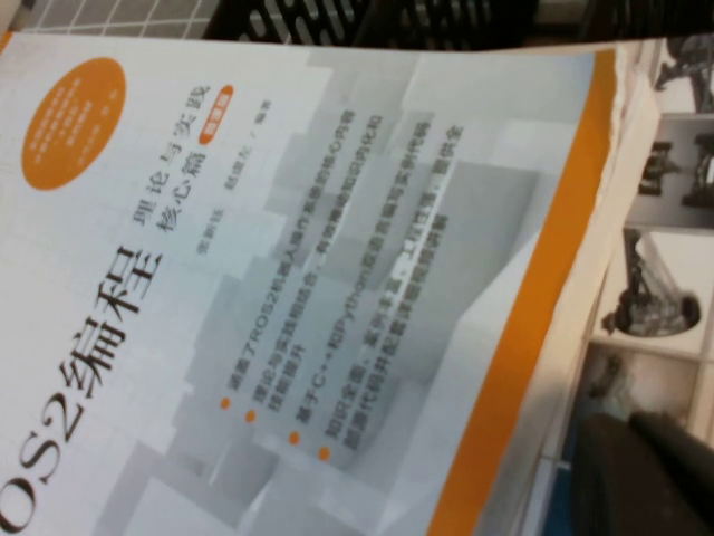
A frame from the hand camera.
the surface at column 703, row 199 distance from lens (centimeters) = 14
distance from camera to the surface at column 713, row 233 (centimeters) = 13
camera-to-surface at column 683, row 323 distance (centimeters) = 13
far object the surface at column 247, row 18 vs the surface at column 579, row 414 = surface at column 247, row 18
